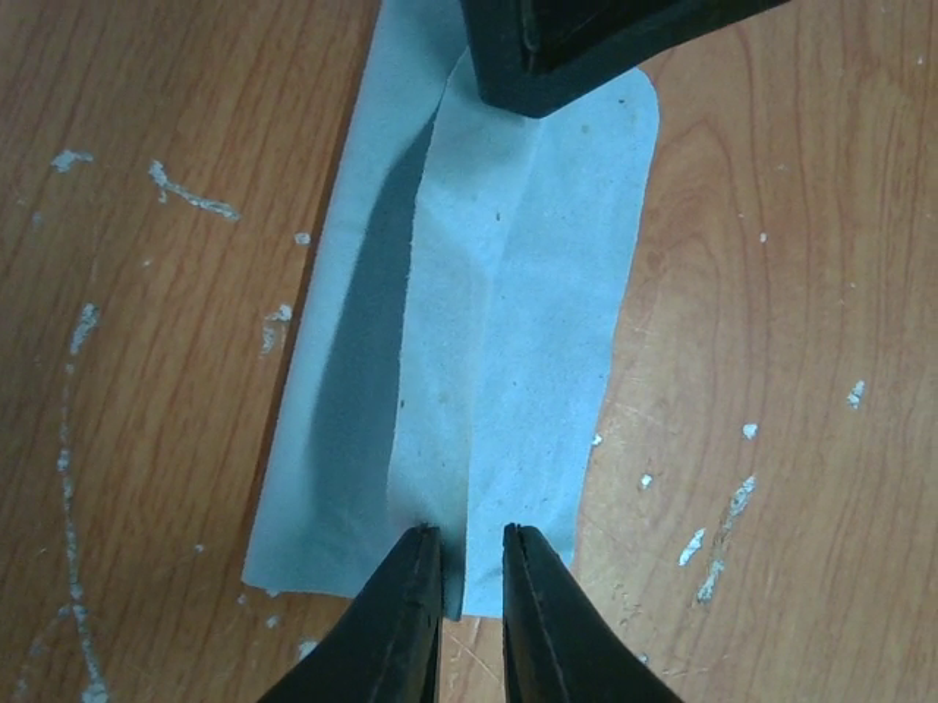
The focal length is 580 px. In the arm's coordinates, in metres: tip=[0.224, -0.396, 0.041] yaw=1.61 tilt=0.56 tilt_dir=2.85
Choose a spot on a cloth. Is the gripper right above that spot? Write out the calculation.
Cloth: pixel (513, 337)
Spot straight below the gripper: (464, 552)
Offset right in the picture: about 0.016 m
Offset up in the picture: about 0.041 m
Picture right, in the arm's axes = (cos(yaw), sin(yaw)) = (cos(1.61), sin(1.61)) = (-0.039, 0.999)
Picture up, in the arm's axes = (-sin(yaw), cos(yaw)) = (-0.999, -0.039)
Move = offset right * picture right + offset up * picture up = 0.016 * (-0.039, 0.999) + 0.041 * (-0.999, -0.039) = (-0.042, 0.014) m
New position = tip + move = (0.224, -0.396) + (-0.042, 0.014) = (0.182, -0.382) m
Length of the move = sqrt((-0.042)^2 + 0.014^2) = 0.044 m
Lined up (within 0.02 m)? 0.044 >= 0.02, so no
